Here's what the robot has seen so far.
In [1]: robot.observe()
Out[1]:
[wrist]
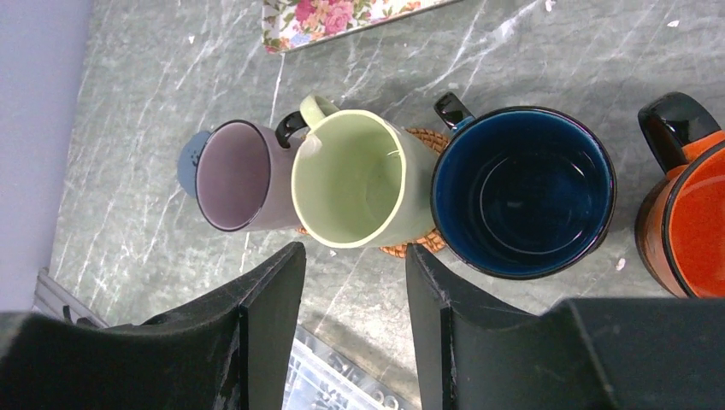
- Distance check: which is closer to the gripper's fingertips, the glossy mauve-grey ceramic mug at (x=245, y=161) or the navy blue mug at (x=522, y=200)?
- The navy blue mug.
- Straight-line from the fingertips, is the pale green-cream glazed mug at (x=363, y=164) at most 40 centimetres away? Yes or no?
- Yes.
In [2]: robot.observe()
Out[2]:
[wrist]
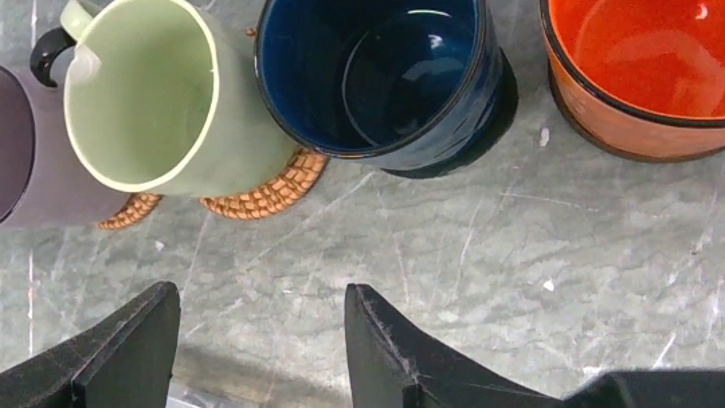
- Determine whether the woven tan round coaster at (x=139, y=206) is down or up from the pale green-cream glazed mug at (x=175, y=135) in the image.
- Down.
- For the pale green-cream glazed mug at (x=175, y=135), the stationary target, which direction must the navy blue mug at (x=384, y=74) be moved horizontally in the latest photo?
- Left.
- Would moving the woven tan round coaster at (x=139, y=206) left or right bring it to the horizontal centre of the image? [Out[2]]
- Right.
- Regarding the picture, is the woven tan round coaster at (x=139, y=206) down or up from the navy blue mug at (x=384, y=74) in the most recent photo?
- Down.
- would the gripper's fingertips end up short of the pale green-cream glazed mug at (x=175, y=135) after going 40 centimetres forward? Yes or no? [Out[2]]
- No.
